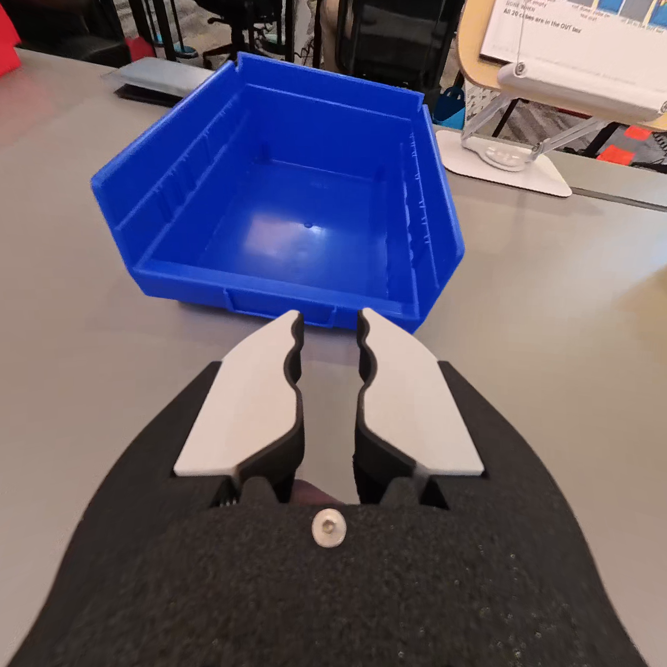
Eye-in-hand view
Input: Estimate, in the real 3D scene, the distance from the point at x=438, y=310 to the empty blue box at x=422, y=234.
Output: 3.3in.
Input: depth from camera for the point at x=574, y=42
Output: 12.8in.
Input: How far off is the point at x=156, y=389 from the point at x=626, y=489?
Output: 13.5in.
